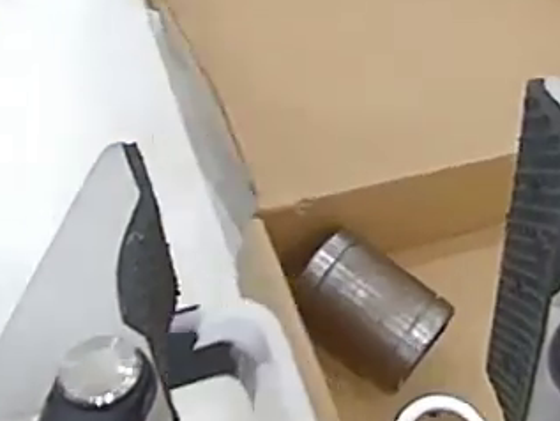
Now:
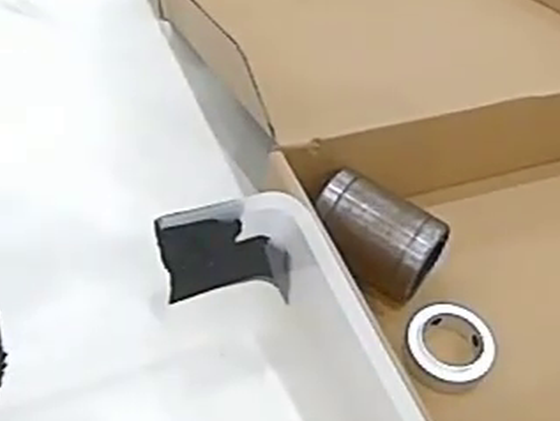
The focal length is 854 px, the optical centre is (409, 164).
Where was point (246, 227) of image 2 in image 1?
[205, 335]
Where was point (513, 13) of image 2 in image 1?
[555, 13]
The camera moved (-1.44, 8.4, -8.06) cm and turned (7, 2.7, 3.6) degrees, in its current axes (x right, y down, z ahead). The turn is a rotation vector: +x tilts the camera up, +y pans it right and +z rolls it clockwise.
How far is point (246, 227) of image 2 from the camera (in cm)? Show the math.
Match in image 1: (205, 335)
Lens distortion: small
Without the rotation = (205, 335) rotated by (-7, -2.7, -3.6) degrees = (169, 464)
Shift in y = 464 - 227 = 237 px
Pixels from centre = 464 - 164 = 300 px
Depth = (focal length * move down - pixels from centre * move ahead) / shift = (854 * 8.4 - 300 * (-8.06)) / 237 = (7173.6 - (-2418)) / 237 = 9591.6 / 237 = 40.5 cm
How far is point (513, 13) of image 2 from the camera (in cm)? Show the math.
Match in image 1: (555, 13)
Lens distortion: small
Without the rotation = (555, 13) rotated by (-7, -2.7, -3.6) degrees = (506, 112)
Shift in y = 112 - 13 = 99 px
Pixels from centre = 112 - 164 = -52 px
Depth = (focal length * move down - pixels from centre * move ahead) / shift = (854 * 8.4 - (-52) * (-8.06)) / 99 = (7173.6 - 419.12) / 99 = 6754.48 / 99 = 68.2 cm
